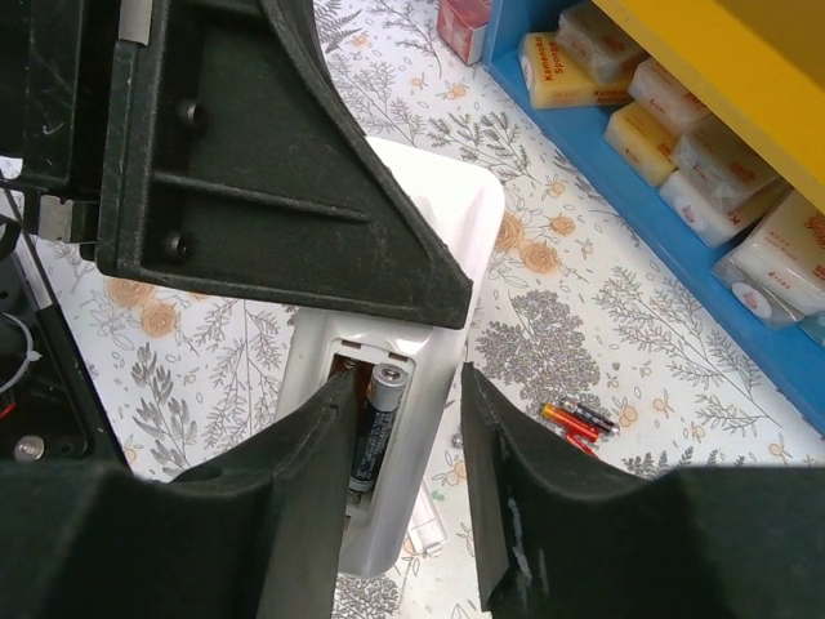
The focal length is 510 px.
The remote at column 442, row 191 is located 5.5 cm from the end effector's fingertips.
